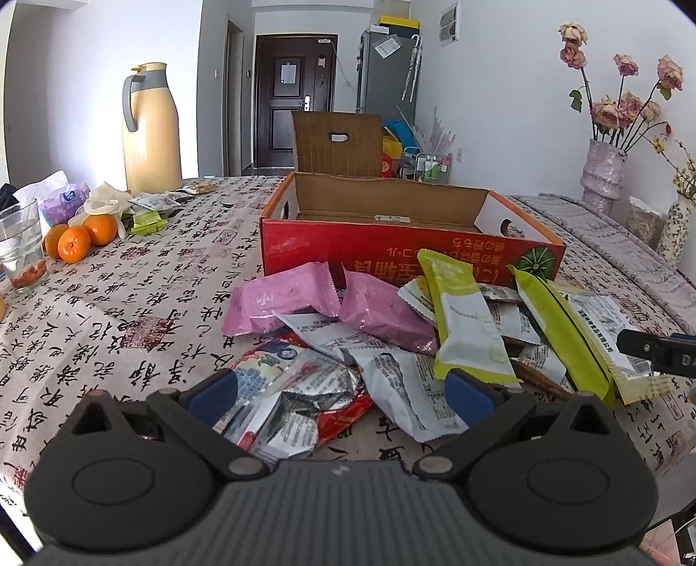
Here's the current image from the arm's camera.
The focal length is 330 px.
**Question:** Can you tell me which is farther away, the surface at <119, 351> or the surface at <365, 33>? Format: JSON
**Answer:** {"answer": "surface at <365, 33>"}

**Question:** Give the depth of the surface at <553, 251> relative to the camera. [inches] Format: JSON
**Answer:** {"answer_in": 11.6}

**Question:** Is it the surface at <444, 173> or the surface at <319, 45> that's closer to the camera? Format: JSON
**Answer:** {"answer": "surface at <444, 173>"}

**Question:** depth of the surface at <533, 150>
[inches] Format: JSON
**Answer:** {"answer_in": 44.0}

**Question:** From where this photo was taken, how far away is the surface at <549, 288>? [inches] Format: JSON
**Answer:** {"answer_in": 9.0}

